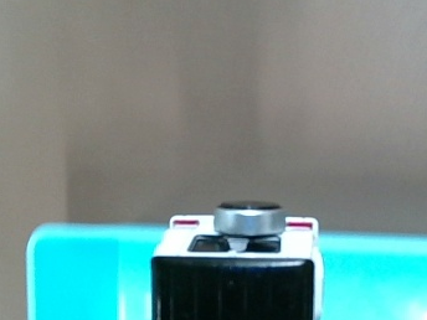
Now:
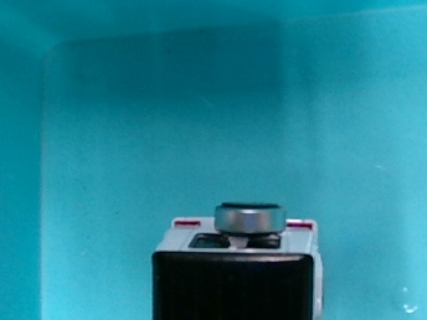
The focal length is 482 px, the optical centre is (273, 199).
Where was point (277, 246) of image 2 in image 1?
moved
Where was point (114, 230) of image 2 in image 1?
hidden
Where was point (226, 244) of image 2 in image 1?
moved
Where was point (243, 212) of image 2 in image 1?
moved
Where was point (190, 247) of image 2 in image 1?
moved
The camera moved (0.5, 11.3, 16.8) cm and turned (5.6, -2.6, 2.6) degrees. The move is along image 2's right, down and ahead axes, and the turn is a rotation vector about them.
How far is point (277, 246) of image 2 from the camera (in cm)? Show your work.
In image 1: it moved, so can't triangulate
Depth by eye ≈ 13.3 cm
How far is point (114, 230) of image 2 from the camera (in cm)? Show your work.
In image 1: hidden, so can't triangulate
Depth by eye ≈ 20.0 cm
